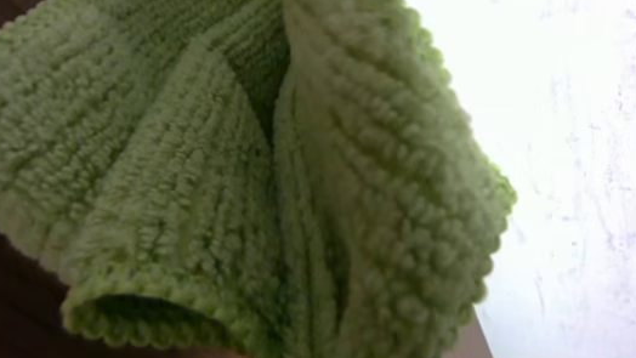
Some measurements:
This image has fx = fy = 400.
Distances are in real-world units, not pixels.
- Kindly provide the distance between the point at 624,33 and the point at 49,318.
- About 265 millimetres.
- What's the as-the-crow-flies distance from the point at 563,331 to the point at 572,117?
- About 256 millimetres.
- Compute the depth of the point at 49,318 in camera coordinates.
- About 96 millimetres.
